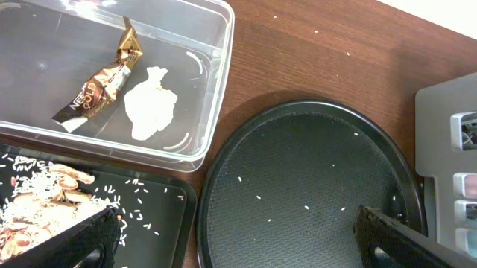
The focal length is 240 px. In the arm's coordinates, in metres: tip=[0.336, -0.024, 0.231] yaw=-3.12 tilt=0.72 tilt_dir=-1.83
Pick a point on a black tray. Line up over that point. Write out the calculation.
Black tray: pixel (317, 162)
Going straight down, the gripper lands at: (194, 198)
Gap right in the picture ≈ 0.187 m
Gap up in the picture ≈ 0.055 m
Picture right, in the arm's axes = (cos(yaw), sin(yaw)) = (cos(-3.12), sin(-3.12)) = (-1.000, -0.022)
Picture up, in the arm's axes = (-sin(yaw), cos(yaw)) = (0.022, -1.000)
Move = gap right × picture right + gap up × picture up = 0.187 × (-1.000, -0.022) + 0.055 × (0.022, -1.000) = (-0.186, -0.059) m
Target = tip + move = (0.336, -0.024) + (-0.186, -0.059) = (0.150, -0.083) m
Length of the move = √((-0.186)² + (-0.059)²) = 0.195 m
Lined up already (within 0.02 m)? 0.195 ≥ 0.02, so no
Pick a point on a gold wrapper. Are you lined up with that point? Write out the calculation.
Gold wrapper: pixel (101, 86)
Going straight down, the gripper lands at: (194, 198)
Gap right in the picture ≈ -0.121 m
Gap up in the picture ≈ 0.133 m
Picture right, in the arm's axes = (cos(yaw), sin(yaw)) = (cos(-3.12), sin(-3.12)) = (-1.000, -0.022)
Picture up, in the arm's axes = (-sin(yaw), cos(yaw)) = (0.022, -1.000)
Move = gap right × picture right + gap up × picture up = -0.121 × (-1.000, -0.022) + 0.133 × (0.022, -1.000) = (0.124, -0.130) m
Target = tip + move = (0.336, -0.024) + (0.124, -0.130) = (0.460, -0.154) m
Length of the move = √(0.124² + (-0.130)²) = 0.180 m
Lined up (within 0.02 m)? 0.180 ≥ 0.02, so no
